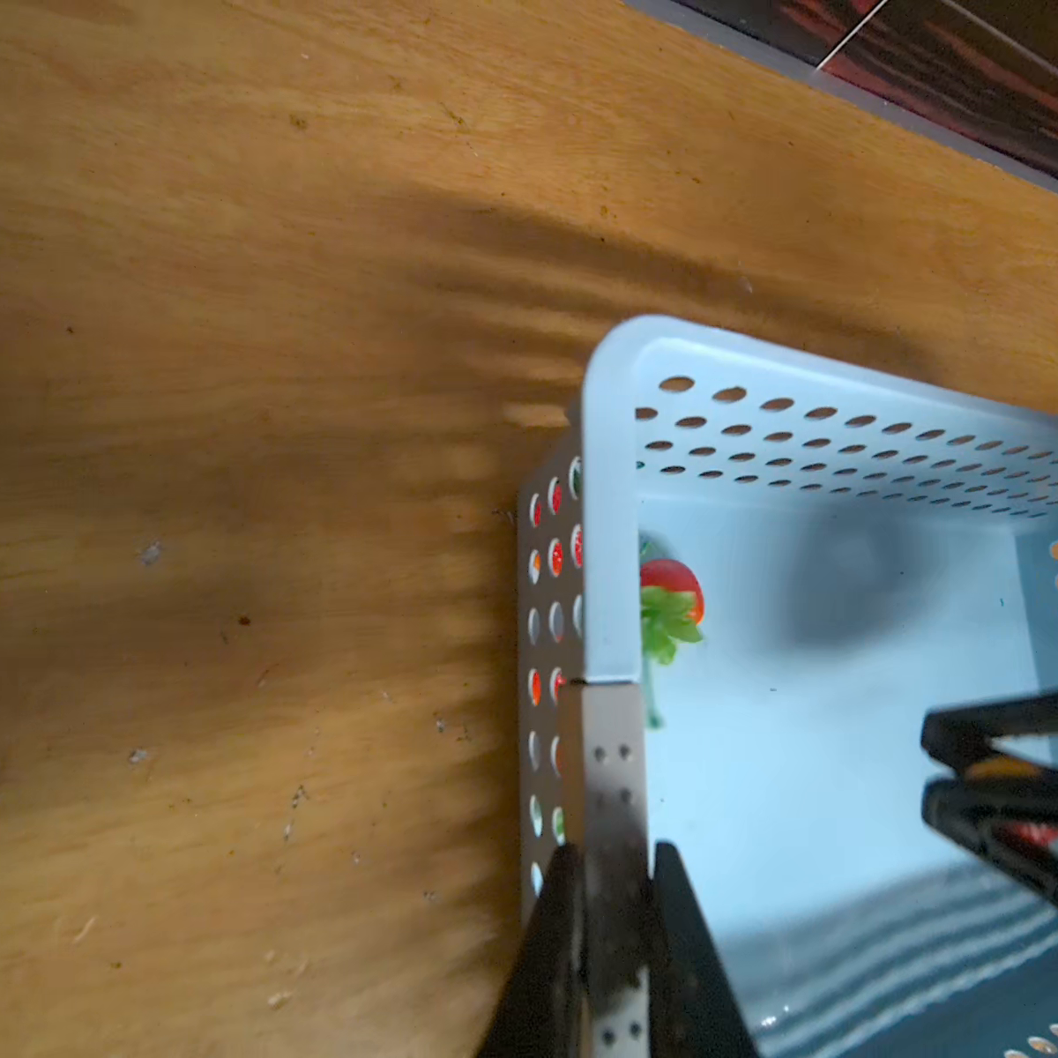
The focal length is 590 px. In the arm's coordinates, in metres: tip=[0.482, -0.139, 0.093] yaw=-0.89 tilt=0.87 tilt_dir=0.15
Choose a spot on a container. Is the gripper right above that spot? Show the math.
Container: pixel (938, 548)
Going straight down, the gripper lands at: (593, 866)
Gap right in the picture ≈ 0.222 m
Gap up in the picture ≈ 0.084 m
Picture right, in the arm's axes = (cos(yaw), sin(yaw)) = (cos(-0.89), sin(-0.89)) = (0.629, -0.777)
Picture up, in the arm's axes = (-sin(yaw), cos(yaw)) = (0.777, 0.629)
Move = gap right × picture right + gap up × picture up = 0.222 × (0.629, -0.777) + 0.084 × (0.777, 0.629) = (0.205, -0.120) m
Goal = tip + move = (0.482, -0.139) + (0.205, -0.120) = (0.687, -0.259) m
Distance to move = √(0.205² + (-0.120)²) = 0.238 m
Lined up (within 0.02 m)? 0.238 ≥ 0.02, so no
